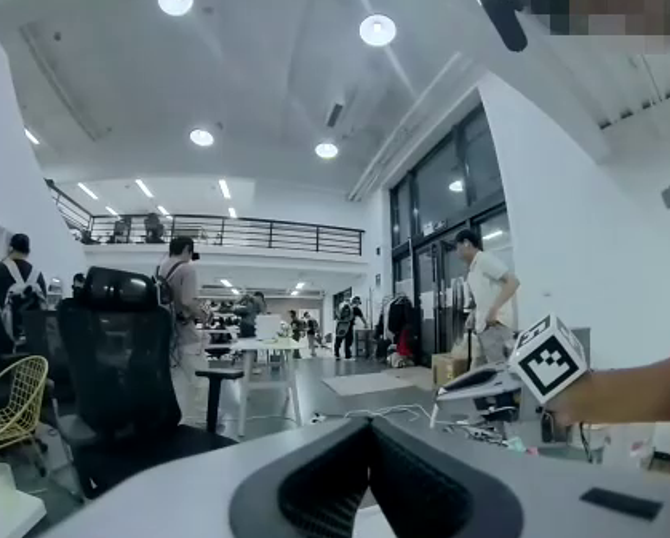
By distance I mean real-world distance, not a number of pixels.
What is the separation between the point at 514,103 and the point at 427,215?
8.380ft

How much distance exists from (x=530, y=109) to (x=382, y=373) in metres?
4.379

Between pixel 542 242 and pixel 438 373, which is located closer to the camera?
pixel 542 242

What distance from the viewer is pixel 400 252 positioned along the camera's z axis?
17.453 ft

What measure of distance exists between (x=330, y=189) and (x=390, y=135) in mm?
2569

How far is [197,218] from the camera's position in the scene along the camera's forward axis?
5.931 m

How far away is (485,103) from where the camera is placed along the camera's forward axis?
2814 mm

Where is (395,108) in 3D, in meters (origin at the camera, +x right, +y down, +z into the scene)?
(1.120, -3.245, 4.365)

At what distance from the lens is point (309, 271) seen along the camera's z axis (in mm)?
6068

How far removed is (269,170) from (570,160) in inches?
241.34

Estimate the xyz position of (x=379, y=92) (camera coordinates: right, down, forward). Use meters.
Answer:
(0.750, -3.362, 4.077)

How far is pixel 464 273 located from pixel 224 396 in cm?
386.1

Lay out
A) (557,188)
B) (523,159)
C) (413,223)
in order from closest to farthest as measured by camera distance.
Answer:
(557,188) < (523,159) < (413,223)

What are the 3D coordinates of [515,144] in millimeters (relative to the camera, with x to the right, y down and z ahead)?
(2148, -1613, 2380)

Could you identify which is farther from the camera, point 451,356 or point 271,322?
point 451,356

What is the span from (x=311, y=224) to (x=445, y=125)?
379.4 centimetres

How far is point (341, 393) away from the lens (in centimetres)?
284.2

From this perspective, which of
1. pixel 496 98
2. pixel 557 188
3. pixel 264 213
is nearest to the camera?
pixel 557 188

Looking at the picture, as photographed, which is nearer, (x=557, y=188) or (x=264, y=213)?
(x=557, y=188)

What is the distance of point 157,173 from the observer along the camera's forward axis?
5731 millimetres

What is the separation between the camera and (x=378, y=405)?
7.702ft

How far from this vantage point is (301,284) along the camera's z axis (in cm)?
663.2

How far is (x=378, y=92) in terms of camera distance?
408.1 cm
